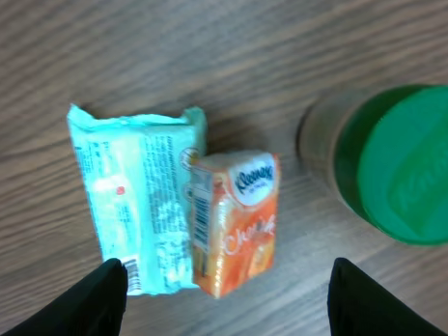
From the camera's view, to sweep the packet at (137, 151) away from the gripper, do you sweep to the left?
yes

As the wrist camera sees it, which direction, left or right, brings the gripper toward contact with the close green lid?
right

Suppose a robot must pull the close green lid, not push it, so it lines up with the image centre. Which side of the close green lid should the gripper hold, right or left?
left

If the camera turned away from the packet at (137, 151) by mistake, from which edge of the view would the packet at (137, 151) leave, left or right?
left

